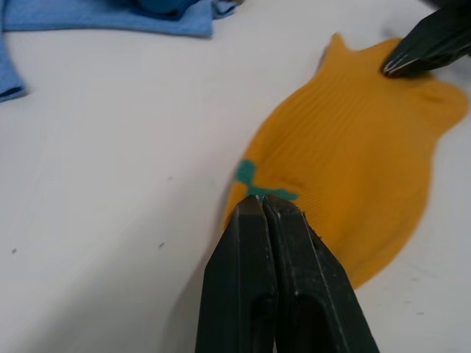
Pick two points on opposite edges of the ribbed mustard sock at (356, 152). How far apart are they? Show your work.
True span ≈ 7.7 cm
Endpoints: (275, 110), (428, 190)
Span in pixels = √((428 - 275)² + (190 - 110)²) = 173 px
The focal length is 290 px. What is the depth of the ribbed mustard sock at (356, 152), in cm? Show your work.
Distance from the camera = focal length · true span / span in pixels = 290 · 7.7 / 173 = 12.9 cm
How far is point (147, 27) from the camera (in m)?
0.18
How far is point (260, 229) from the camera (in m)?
0.07
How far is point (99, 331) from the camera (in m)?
0.08
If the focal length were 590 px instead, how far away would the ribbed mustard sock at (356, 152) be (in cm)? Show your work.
Distance from the camera = focal length · true span / span in pixels = 590 · 7.7 / 173 = 26.3 cm
